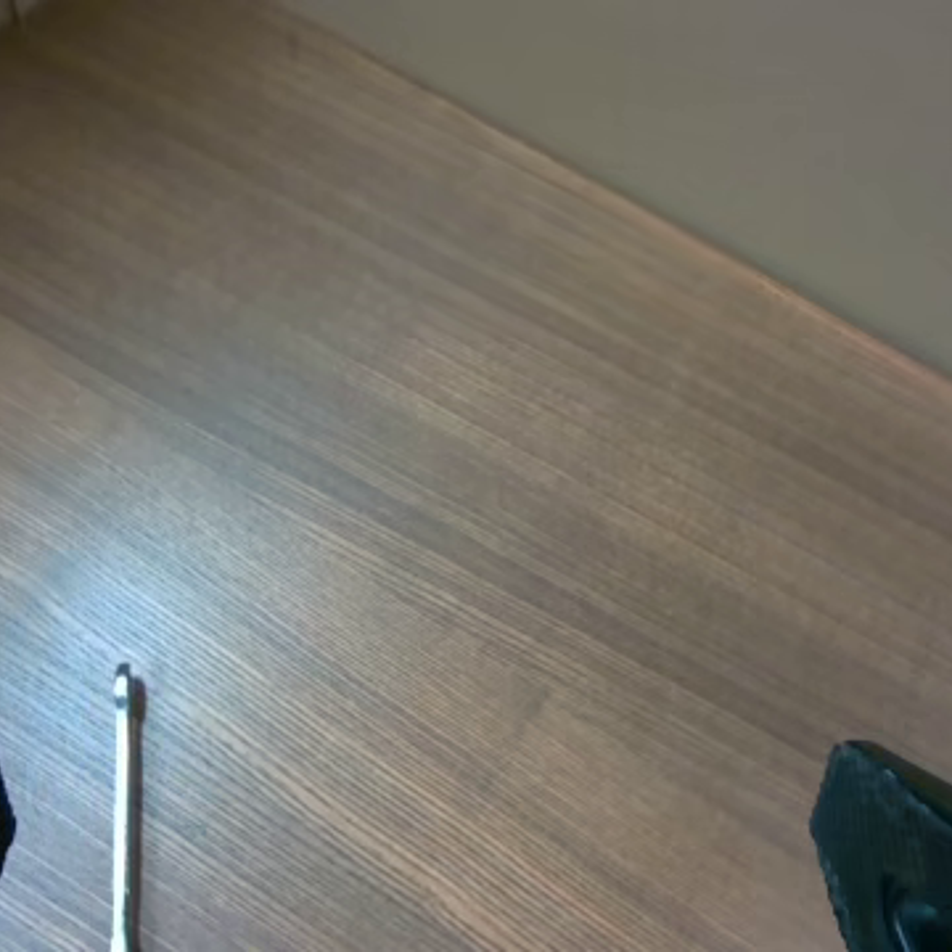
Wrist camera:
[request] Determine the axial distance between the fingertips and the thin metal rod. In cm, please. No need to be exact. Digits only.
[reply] 21
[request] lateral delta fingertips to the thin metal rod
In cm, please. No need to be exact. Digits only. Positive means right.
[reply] -12
